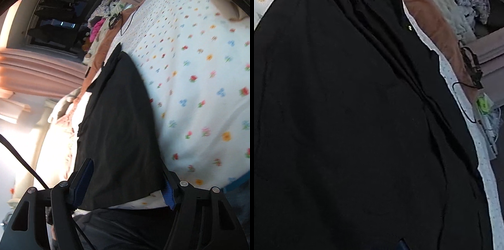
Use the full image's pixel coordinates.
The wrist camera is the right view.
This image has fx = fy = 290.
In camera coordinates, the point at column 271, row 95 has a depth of 15.3 cm.
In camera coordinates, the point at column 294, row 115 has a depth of 16.2 cm.
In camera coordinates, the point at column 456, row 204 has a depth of 36.6 cm.
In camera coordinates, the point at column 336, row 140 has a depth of 18.6 cm.
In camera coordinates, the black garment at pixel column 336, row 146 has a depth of 18.1 cm.
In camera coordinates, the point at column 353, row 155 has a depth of 19.4 cm.
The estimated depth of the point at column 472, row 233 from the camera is 39.0 cm.
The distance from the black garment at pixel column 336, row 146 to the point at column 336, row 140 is 0.6 cm.
